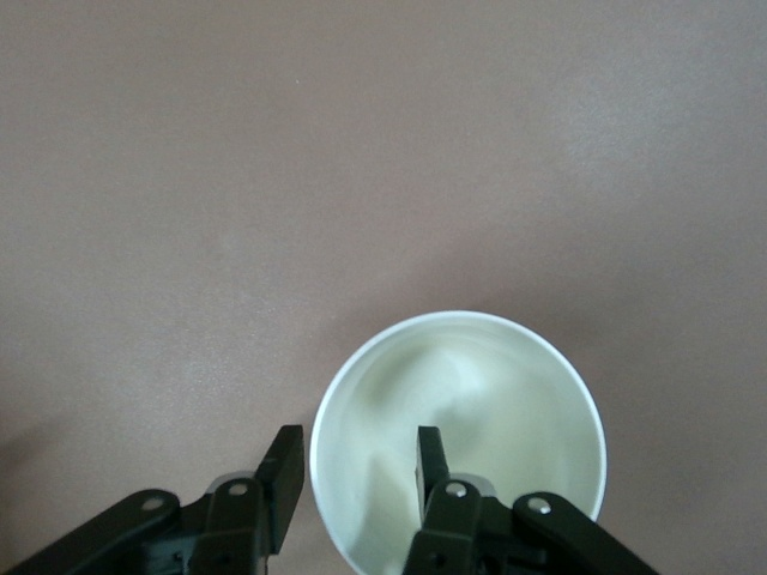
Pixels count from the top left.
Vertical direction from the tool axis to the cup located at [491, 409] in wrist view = up
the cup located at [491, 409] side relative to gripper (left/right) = right
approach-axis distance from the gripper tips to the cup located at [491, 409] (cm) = 2.5
